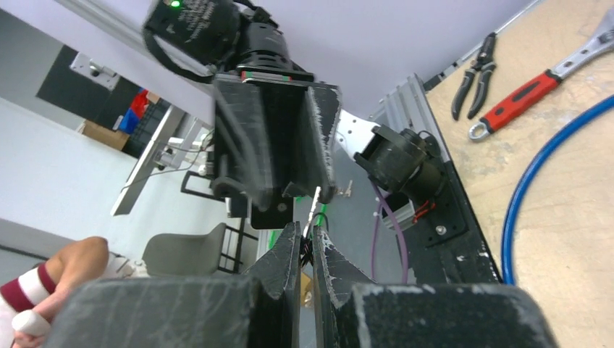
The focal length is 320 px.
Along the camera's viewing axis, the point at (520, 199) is 0.396 meters out.
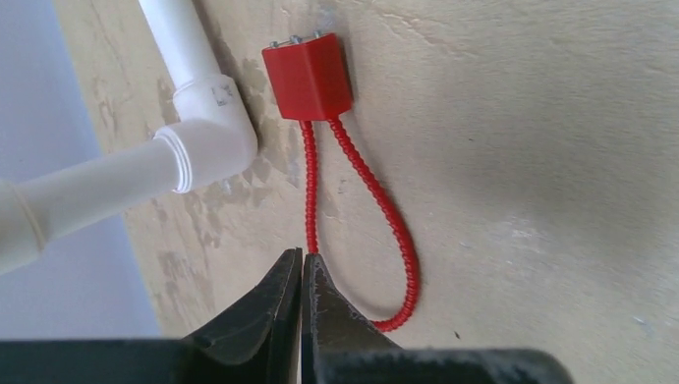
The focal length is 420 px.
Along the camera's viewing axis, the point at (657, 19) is 0.103 meters out.
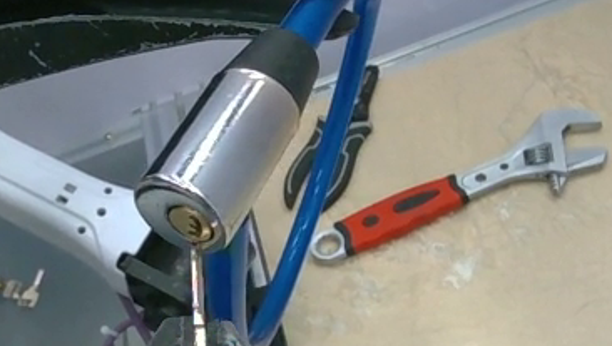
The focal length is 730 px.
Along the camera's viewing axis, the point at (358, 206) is 0.645 meters out.
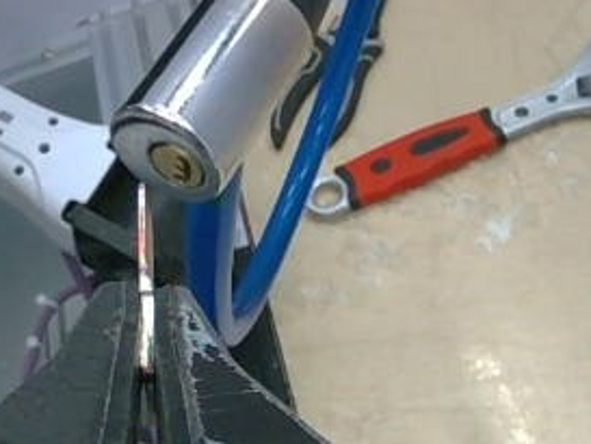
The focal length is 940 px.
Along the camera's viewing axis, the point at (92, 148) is 0.506 meters out.
